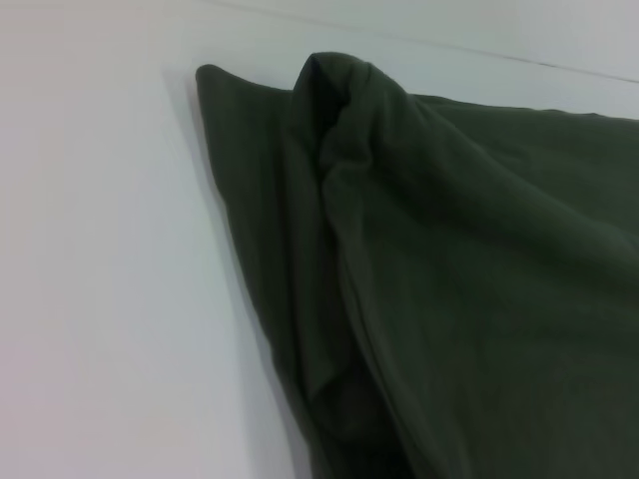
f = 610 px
The spot at pixel (16,262) vs the spot at pixel (432,336): is the first one farther from the camera? Return a boolean.
False
The spot at pixel (621,59) vs the spot at pixel (166,255): is the first one farther from the camera? Return a boolean.
True
The spot at pixel (498,88) vs the spot at pixel (235,253): is the first one farther from the camera? Return a boolean.
True
What's the depth of the spot at pixel (373,242) in this frame?
It's roughly 26 centimetres from the lens.
How far do you reckon the spot at pixel (166,255) is from the spot at pixel (235,253)?
approx 3 centimetres
